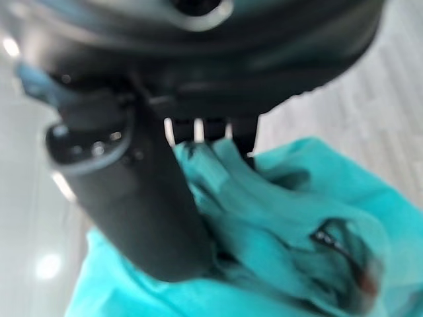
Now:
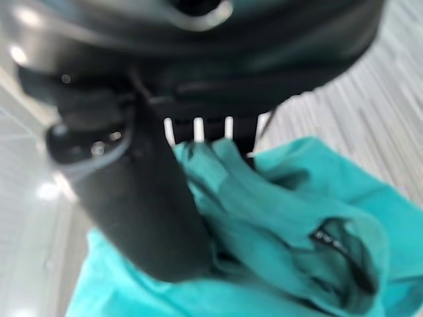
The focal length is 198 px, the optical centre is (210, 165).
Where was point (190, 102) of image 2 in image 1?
on the gripper
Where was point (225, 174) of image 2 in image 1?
moved
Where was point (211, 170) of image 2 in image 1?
moved
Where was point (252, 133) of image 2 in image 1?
on the gripper
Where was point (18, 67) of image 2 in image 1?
on the gripper
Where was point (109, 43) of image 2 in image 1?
on the gripper
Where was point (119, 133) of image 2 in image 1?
on the gripper
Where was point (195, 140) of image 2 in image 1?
moved
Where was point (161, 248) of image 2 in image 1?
on the gripper
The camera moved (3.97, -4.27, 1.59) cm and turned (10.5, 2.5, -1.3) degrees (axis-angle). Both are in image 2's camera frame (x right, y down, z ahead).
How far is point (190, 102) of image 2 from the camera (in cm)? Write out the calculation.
Match in image 1: it moves with the camera, so can't triangulate
Depth by eye ≈ 6.6 cm
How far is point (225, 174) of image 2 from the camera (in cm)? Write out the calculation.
Match in image 1: it moved, so can't triangulate
Depth by eye ≈ 10.5 cm
